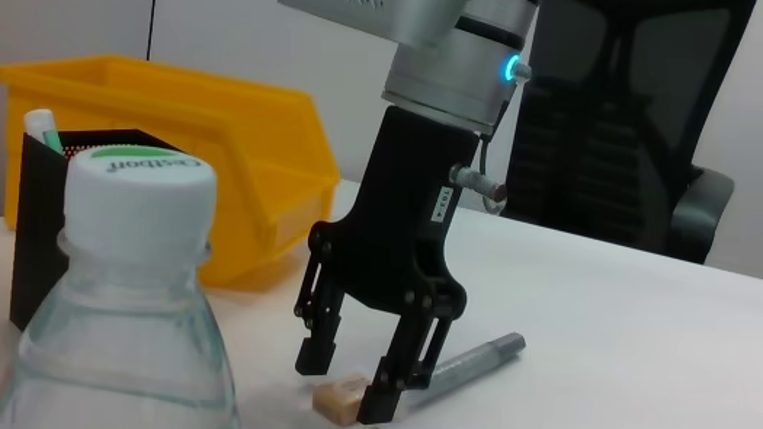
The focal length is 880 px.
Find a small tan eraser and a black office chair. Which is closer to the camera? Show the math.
Small tan eraser: pixel (337, 399), depth ≈ 43.8 cm
Black office chair: pixel (646, 47), depth ≈ 172.7 cm
Comparison: 43.8 < 172.7
Closer: small tan eraser
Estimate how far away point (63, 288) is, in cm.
19.1
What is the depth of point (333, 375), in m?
0.485
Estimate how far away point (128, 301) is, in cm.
18.3
